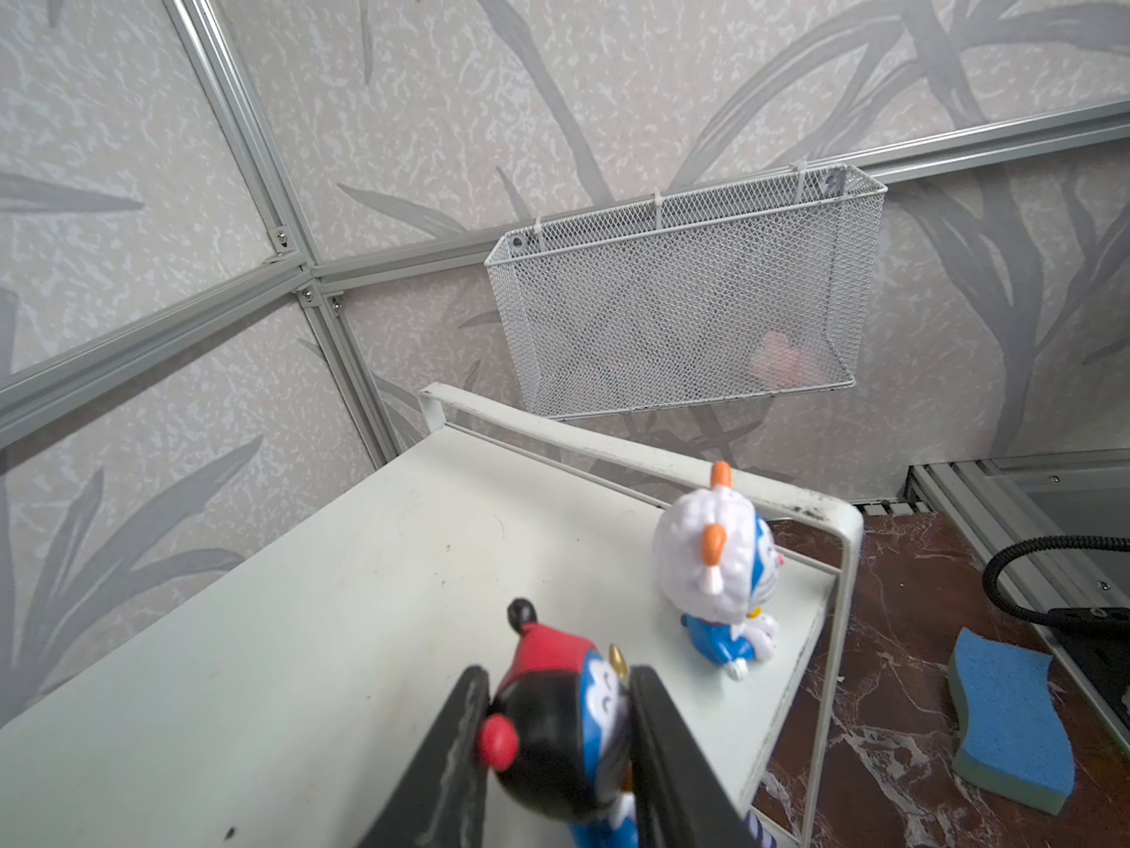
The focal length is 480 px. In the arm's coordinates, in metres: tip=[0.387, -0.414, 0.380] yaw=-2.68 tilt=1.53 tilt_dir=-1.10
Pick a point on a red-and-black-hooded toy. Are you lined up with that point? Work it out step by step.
Red-and-black-hooded toy: pixel (556, 726)
Spot straight below the gripper: (557, 697)
Error right in the image ≈ 0.001 m
Error up in the image ≈ -0.011 m
Image right, in the arm's axes = (cos(yaw), sin(yaw)) = (cos(-2.68), sin(-2.68)) = (-0.895, -0.445)
Image up, in the arm's axes = (-sin(yaw), cos(yaw)) = (0.445, -0.895)
Move = error right * image right + error up * image up = 0.001 * (-0.895, -0.445) + (-0.011) * (0.445, -0.895) = (-0.006, 0.009) m
New position = tip + move = (0.387, -0.414) + (-0.006, 0.009) = (0.381, -0.405) m
Distance to move = sqrt((-0.006)^2 + 0.009^2) = 0.011 m
Lined up (within 0.02 m)? 0.011 < 0.02, so yes
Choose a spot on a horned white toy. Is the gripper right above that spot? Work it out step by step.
Horned white toy: pixel (716, 555)
Spot straight below the gripper: (557, 697)
Error right in the image ≈ 0.037 m
Error up in the image ≈ 0.018 m
Image right, in the arm's axes = (cos(yaw), sin(yaw)) = (cos(-2.68), sin(-2.68)) = (-0.895, -0.445)
Image up, in the arm's axes = (-sin(yaw), cos(yaw)) = (0.445, -0.895)
Move = error right * image right + error up * image up = 0.037 * (-0.895, -0.445) + 0.018 * (0.445, -0.895) = (-0.025, -0.033) m
New position = tip + move = (0.387, -0.414) + (-0.025, -0.033) = (0.362, -0.447) m
Distance to move = sqrt((-0.025)^2 + (-0.033)^2) = 0.041 m
Lined up (within 0.02 m)? 0.041 >= 0.02, so no
